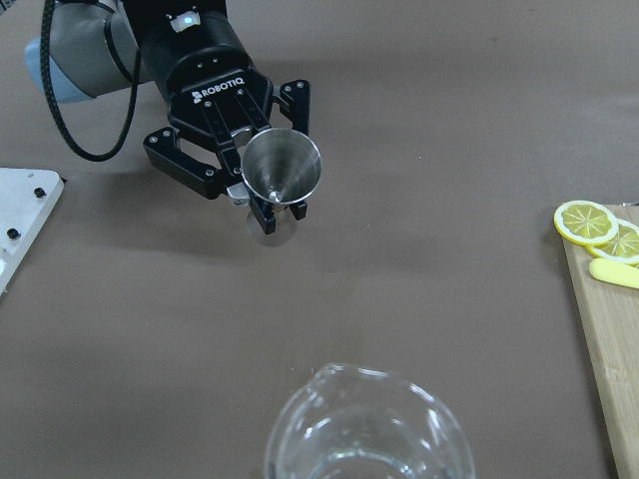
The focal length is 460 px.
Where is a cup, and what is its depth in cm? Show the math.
Position in the image: (357, 423)
Edges: (277, 421), (456, 421)
Size in pixels = 456 − 277 = 179 px
Real size ≈ 14.8 cm
Distance = focal length × real size / size in pixels = 460 × 14.8 / 179 = 38.0 cm
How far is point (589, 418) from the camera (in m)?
0.375
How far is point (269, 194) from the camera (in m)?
0.294
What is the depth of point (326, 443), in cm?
37.2
